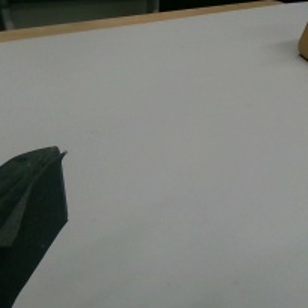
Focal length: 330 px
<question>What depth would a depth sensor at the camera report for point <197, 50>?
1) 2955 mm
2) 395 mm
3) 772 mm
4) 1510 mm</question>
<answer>2) 395 mm</answer>
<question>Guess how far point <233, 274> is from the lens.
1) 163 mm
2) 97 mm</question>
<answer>1) 163 mm</answer>
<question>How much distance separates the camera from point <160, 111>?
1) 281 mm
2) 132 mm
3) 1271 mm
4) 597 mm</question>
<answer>1) 281 mm</answer>
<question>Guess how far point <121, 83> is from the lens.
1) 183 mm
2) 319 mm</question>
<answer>2) 319 mm</answer>
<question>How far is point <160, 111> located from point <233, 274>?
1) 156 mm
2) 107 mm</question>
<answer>1) 156 mm</answer>
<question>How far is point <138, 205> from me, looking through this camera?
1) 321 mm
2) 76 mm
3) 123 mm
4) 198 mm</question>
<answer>4) 198 mm</answer>
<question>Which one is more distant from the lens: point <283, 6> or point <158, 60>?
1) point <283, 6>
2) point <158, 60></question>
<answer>1) point <283, 6></answer>
